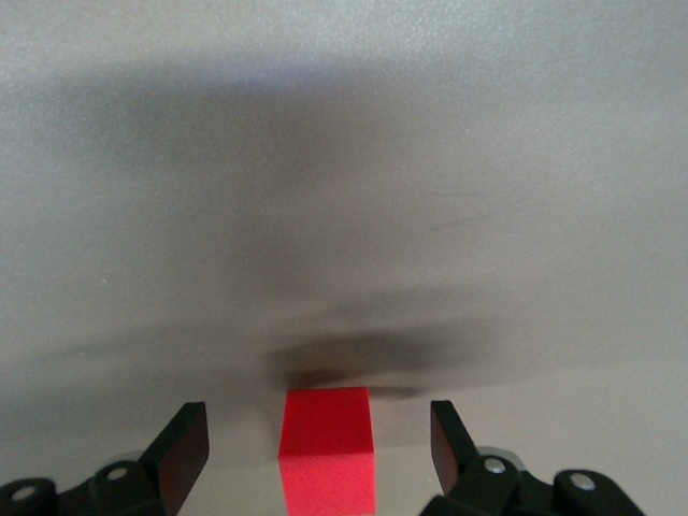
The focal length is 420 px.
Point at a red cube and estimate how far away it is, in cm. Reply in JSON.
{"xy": [326, 445], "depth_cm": 15.4}
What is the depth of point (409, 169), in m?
0.139
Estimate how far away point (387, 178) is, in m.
0.141
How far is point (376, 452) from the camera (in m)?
0.195
